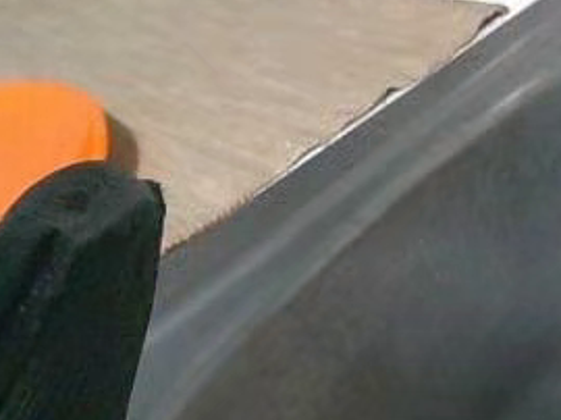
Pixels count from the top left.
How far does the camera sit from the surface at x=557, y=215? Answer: 31.1 cm
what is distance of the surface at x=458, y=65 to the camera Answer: 31.4 cm
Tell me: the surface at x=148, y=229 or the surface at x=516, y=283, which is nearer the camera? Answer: The surface at x=148, y=229
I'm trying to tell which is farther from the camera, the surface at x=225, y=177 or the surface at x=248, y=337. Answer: The surface at x=225, y=177
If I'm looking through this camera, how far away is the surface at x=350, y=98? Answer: 30.5 cm
